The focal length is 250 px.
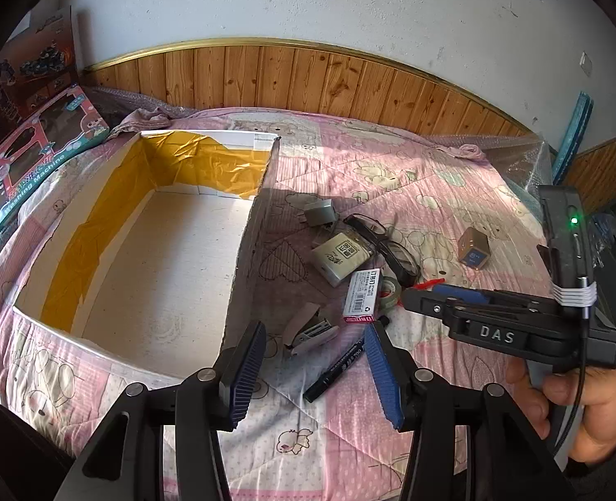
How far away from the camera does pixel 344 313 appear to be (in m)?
0.284

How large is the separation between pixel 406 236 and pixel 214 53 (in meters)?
0.658

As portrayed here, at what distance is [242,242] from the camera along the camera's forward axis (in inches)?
7.30

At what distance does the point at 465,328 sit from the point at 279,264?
24.7 centimetres

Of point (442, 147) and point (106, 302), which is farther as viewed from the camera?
point (442, 147)

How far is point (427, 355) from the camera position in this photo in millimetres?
270

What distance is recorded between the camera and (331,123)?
0.661 meters

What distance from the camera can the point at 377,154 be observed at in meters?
0.584

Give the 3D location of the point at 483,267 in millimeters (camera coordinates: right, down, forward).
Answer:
(325, 29, 388)

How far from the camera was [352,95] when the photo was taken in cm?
61.6

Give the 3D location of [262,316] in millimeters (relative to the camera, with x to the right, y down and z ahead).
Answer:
(-53, 76, 280)

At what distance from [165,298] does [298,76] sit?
0.626m

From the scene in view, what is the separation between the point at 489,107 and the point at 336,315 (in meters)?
0.857

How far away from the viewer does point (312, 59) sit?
1.753ft

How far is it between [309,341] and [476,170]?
0.786m

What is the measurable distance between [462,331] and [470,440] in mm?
82

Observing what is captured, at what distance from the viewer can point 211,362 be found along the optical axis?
23.5 cm

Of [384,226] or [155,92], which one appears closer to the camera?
[384,226]

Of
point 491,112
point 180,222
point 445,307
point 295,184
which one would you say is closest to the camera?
point 445,307

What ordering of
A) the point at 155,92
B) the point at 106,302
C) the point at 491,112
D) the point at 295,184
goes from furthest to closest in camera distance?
the point at 491,112 → the point at 155,92 → the point at 295,184 → the point at 106,302

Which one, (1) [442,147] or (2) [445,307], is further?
(1) [442,147]

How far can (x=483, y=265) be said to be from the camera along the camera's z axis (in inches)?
15.45

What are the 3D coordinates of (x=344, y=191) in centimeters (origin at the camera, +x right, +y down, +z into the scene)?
(6.7, -10.8, 45.4)
